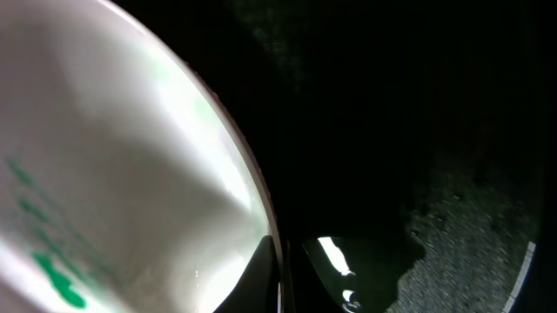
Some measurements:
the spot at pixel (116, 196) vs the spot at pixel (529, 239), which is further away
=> spot at pixel (116, 196)
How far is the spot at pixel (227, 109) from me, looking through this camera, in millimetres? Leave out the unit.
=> 97
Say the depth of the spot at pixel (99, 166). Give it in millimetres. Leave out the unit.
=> 114
